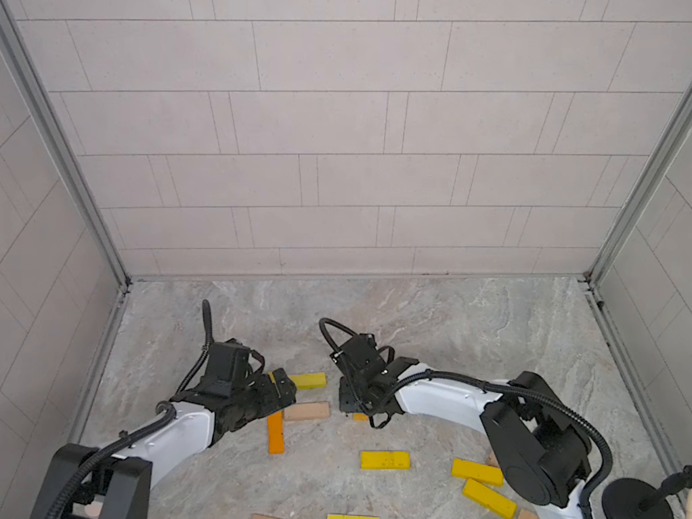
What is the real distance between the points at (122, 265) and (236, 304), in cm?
30.0
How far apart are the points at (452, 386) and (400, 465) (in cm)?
33.9
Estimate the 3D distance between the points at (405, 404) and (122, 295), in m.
0.839
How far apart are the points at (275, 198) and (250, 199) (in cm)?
5.4
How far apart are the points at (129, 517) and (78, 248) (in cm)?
79.2
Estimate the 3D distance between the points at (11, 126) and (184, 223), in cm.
36.7
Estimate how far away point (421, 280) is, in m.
1.233
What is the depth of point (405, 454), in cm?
92.8
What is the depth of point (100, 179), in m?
1.043
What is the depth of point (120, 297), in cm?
124.2
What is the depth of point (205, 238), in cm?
117.4
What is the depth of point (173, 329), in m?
1.124
